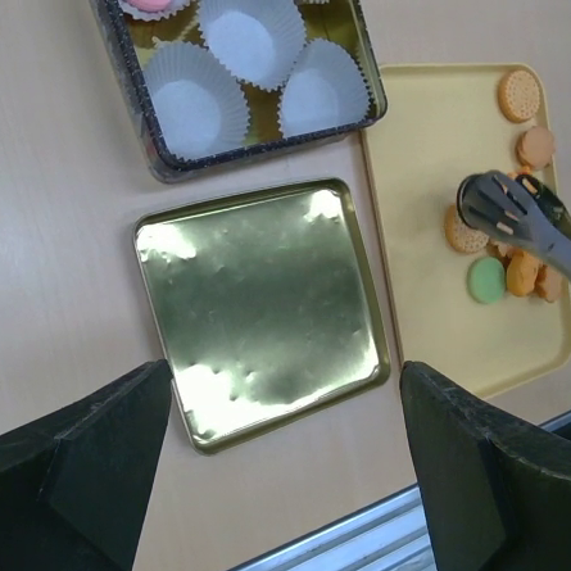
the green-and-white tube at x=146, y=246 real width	Green-and-white tube not visible
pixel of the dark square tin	x=149, y=122
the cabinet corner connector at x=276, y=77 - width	Not visible
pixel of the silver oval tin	Not in this picture
